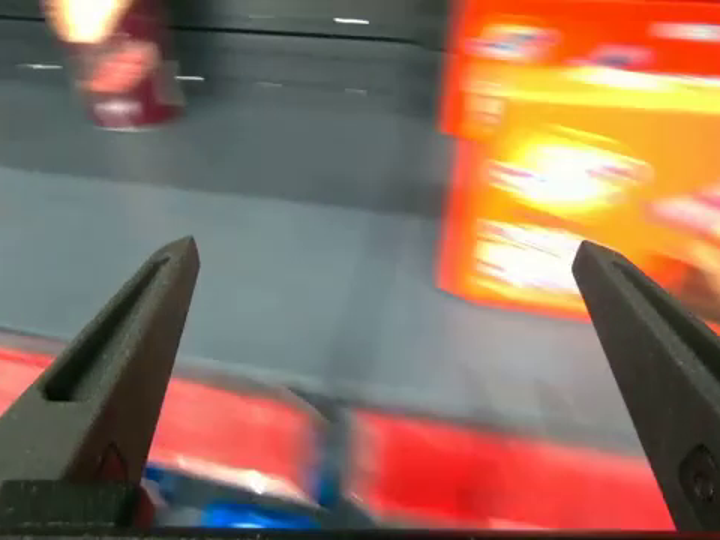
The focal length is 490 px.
<question>Give me the range from the camera to the spot at (101, 150). Give it in cm.</question>
<answer>Approximately 35.2 cm</answer>
<question>How far away from the viewer does the orange box seen at (627, 195) sit (cm)?</question>
<answer>Approximately 18.4 cm</answer>
<question>Judging from the image, how far is the spot at (527, 254) from the orange box seen at (627, 195) (cm)?</question>
<answer>Approximately 4.4 cm</answer>
<question>how far away is the spot at (527, 254) from the camera in this shot
Give it in cm.</question>
<answer>Approximately 20.9 cm</answer>
